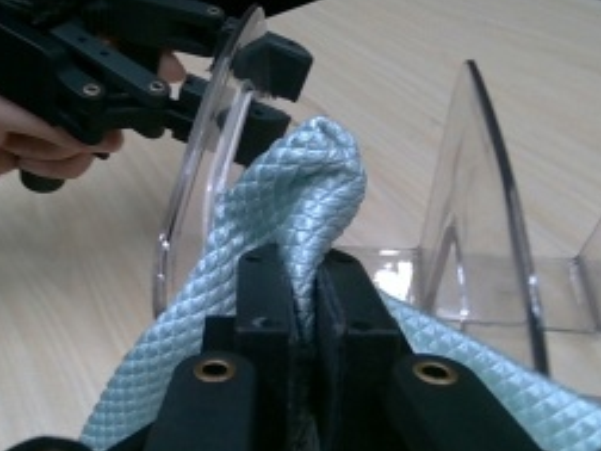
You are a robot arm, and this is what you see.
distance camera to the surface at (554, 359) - 25.3 centimetres
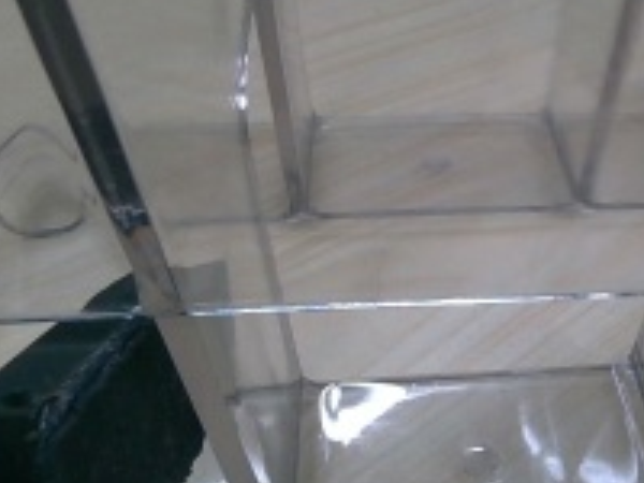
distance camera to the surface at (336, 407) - 16.3 centimetres
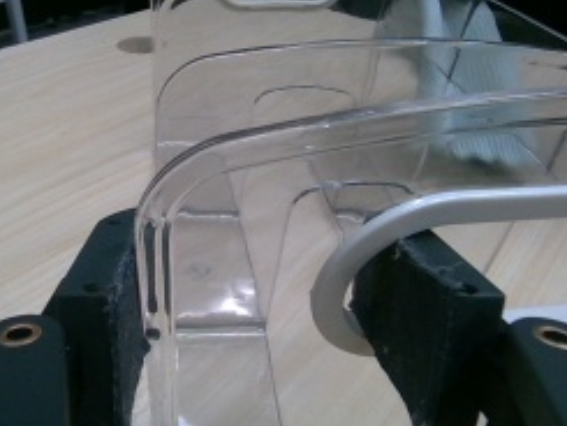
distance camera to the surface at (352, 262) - 9.3 centimetres
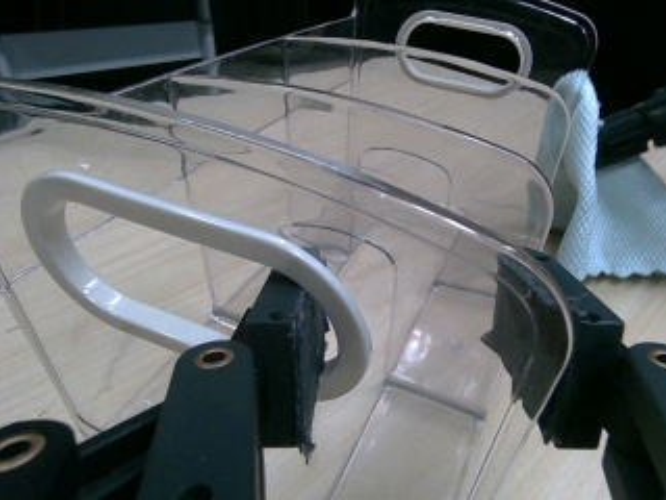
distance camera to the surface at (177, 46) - 189.9 centimetres
